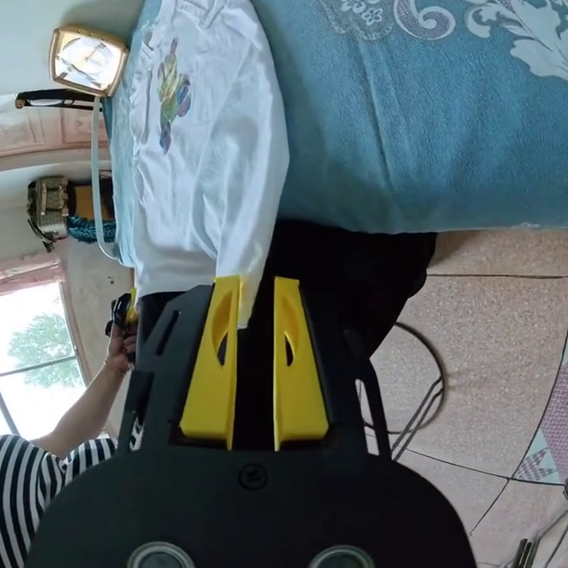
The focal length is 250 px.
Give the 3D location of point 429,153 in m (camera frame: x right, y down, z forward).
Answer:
(0.112, -0.096, 0.154)

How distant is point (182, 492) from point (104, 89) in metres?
1.78

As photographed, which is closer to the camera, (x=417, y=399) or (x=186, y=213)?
(x=186, y=213)

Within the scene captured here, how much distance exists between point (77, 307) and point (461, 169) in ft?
13.67

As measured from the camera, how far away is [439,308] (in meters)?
0.75

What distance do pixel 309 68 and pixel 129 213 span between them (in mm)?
969

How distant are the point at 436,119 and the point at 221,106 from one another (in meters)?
0.28

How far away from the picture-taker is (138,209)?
69.5cm

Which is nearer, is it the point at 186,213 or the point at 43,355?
the point at 186,213

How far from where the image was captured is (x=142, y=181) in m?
0.67

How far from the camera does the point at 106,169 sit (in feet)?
7.25

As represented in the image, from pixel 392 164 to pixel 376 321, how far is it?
9.66 inches

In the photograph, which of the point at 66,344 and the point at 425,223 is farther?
the point at 66,344

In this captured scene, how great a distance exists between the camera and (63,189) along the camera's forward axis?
1.94 m

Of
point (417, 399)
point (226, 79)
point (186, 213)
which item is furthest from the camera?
point (417, 399)

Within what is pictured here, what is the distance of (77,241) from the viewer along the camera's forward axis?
2.76 m

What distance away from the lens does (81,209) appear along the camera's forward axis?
2.22 m

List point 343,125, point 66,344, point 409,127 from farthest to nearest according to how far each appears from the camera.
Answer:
point 66,344
point 343,125
point 409,127

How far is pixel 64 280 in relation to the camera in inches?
103.98

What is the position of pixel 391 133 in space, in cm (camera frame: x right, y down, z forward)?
(8.9, -11.9, 16.8)

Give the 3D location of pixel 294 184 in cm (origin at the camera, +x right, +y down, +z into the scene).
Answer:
(1.2, -10.8, 25.7)

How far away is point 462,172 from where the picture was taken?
0.15m

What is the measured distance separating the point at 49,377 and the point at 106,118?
4038mm
